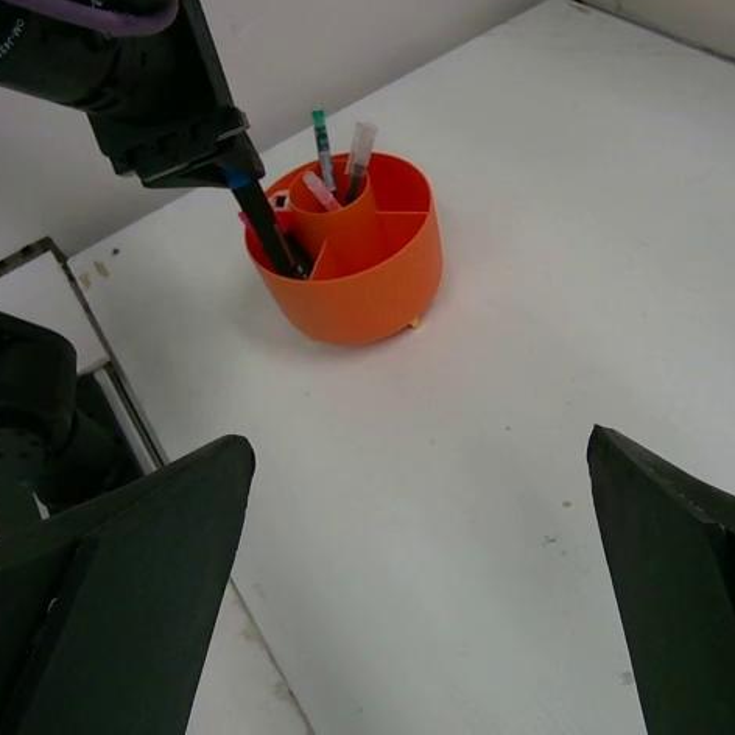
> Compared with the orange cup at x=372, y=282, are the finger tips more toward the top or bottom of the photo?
bottom
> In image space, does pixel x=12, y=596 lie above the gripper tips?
no
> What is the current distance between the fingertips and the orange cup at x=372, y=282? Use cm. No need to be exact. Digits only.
30
